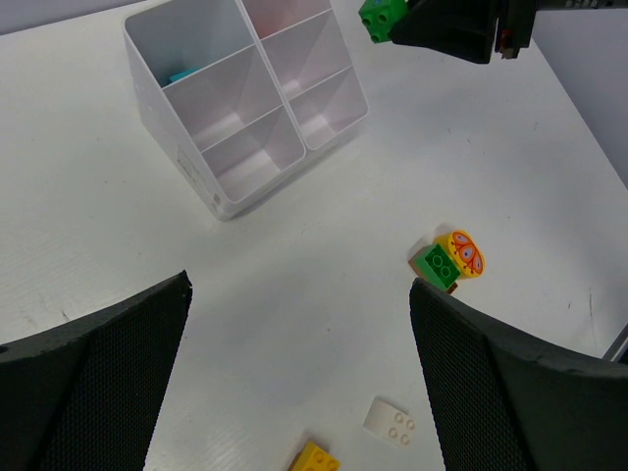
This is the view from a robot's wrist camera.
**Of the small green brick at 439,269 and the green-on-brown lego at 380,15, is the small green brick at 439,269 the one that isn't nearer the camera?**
yes

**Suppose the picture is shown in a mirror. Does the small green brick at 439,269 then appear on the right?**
no

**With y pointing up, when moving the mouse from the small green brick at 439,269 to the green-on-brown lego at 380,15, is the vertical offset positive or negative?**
positive

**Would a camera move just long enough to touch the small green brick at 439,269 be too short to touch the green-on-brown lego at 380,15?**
no

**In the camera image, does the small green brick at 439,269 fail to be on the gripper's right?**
no

